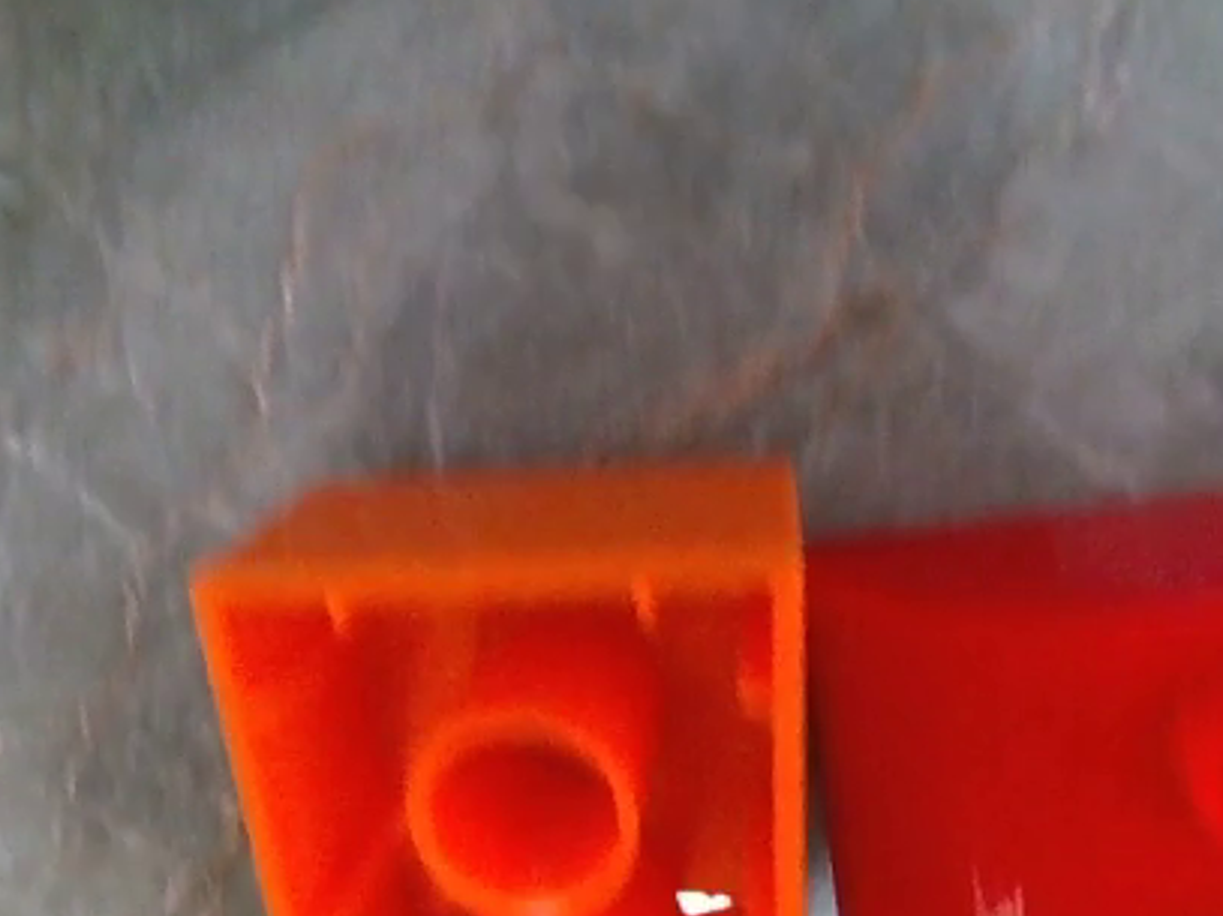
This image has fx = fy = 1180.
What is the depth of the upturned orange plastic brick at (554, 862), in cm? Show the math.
Real size ~ 3.1 cm
Endpoints: (257, 867), (804, 859)
Size in the image = sqrt((804 - 257)**2 + (867 - 859)**2) = 547 px
Depth = focal length * real size / size in the image = 1180 * 3.1 / 547 = 6.7 cm
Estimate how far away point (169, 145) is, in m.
0.075
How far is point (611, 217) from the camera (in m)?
0.074
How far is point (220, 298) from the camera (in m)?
0.079
